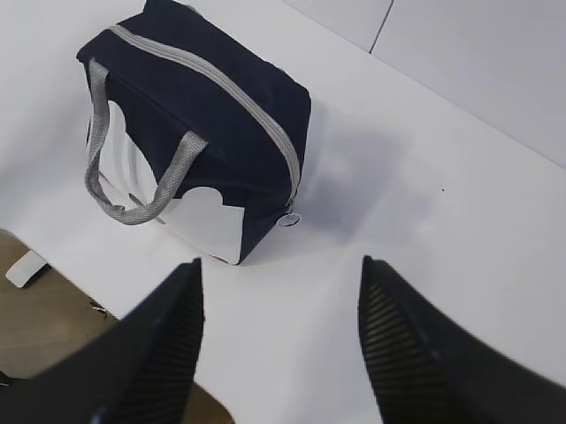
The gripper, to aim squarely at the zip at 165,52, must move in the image up.
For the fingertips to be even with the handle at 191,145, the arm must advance 9.2in.
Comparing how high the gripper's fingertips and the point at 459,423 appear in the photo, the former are higher.
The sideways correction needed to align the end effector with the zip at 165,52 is 3.8in left.
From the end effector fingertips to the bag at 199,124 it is 9.9in.
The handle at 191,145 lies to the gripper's left.
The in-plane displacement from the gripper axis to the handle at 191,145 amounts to 2.6in left and 1.3in down.
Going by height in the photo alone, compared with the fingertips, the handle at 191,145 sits higher.
